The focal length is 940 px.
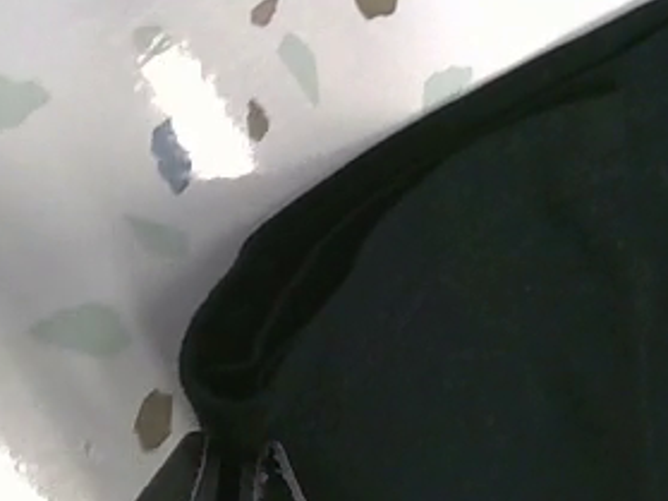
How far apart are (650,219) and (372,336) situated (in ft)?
0.26

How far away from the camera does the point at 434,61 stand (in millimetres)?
204

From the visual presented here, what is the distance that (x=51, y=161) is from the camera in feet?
0.59

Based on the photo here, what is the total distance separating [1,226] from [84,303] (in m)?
0.02

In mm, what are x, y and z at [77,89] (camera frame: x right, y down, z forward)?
(-49, -31, 178)

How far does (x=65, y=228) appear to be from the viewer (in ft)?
0.60

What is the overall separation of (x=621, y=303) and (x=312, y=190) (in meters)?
0.09

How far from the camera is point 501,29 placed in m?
0.21

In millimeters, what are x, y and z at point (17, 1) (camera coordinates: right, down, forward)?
(-58, -46, 171)

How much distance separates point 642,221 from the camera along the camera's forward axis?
0.787 feet

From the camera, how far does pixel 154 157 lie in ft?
0.61

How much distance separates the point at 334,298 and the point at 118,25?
7.4 centimetres

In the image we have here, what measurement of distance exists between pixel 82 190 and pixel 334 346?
0.07 m

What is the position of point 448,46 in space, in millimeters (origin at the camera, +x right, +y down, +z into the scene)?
(24, -43, 205)

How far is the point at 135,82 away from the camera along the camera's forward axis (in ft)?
0.60

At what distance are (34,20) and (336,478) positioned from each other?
0.399ft

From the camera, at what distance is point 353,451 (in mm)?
221

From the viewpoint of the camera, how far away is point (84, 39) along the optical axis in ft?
0.58
